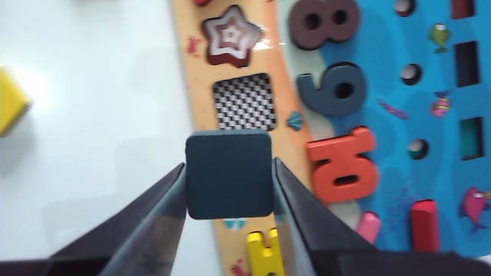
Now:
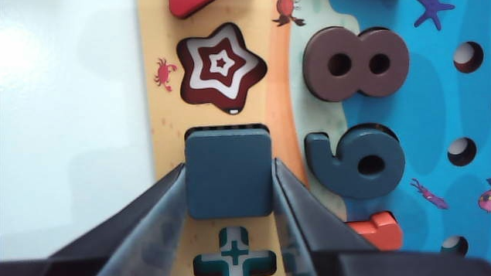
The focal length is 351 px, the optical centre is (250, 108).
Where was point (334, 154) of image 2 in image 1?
[318, 88]
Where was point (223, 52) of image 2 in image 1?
[232, 26]
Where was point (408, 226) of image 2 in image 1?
[380, 135]
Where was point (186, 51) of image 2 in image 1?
[207, 29]
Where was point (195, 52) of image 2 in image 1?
[212, 29]
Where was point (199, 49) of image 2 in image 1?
[215, 26]
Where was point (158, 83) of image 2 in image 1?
[189, 53]
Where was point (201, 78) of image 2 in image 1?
[218, 47]
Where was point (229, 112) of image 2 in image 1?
[240, 68]
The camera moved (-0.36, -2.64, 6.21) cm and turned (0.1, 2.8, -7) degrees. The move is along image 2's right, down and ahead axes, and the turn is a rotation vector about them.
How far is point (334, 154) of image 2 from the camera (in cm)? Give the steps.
In image 1: (318, 88)
Lens distortion: small
Corrected for the turn = (318, 88) rotated by (-0.1, -2.8, 7) degrees = (302, 96)
Disparity in y = 96 - 154 = -58 px
Pixels from centre = 96 - 108 = -12 px
Depth = (focal length * move down - pixels from centre * move ahead) / disparity = (351 * (-2.64) - (-12) * 6.21) / (-58) = (-926.64 - (-74.52)) / (-58) = -852.12 / (-58) = 14.7 cm
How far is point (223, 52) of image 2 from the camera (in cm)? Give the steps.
In image 1: (232, 26)
Lens distortion: small
Corrected for the turn = (232, 26) rotated by (-0.1, -2.8, 7) degrees = (225, 24)
Disparity in y = 24 - 52 = -28 px
Pixels from centre = 24 - 108 = -84 px
Depth = (focal length * move down - pixels from centre * move ahead) / disparity = (351 * (-2.64) - (-84) * 6.21) / (-28) = (-926.64 - (-521.64)) / (-28) = -405 / (-28) = 14.5 cm
